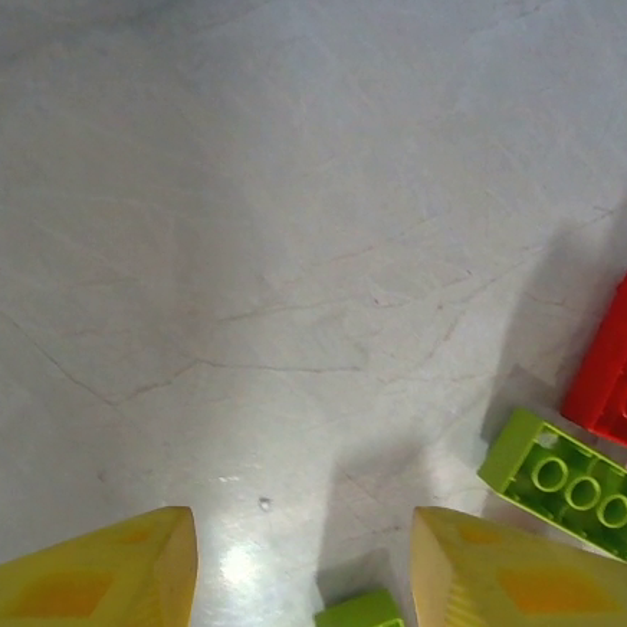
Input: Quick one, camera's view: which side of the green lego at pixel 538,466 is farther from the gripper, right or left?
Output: right
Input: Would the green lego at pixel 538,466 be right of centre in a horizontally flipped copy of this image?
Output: no
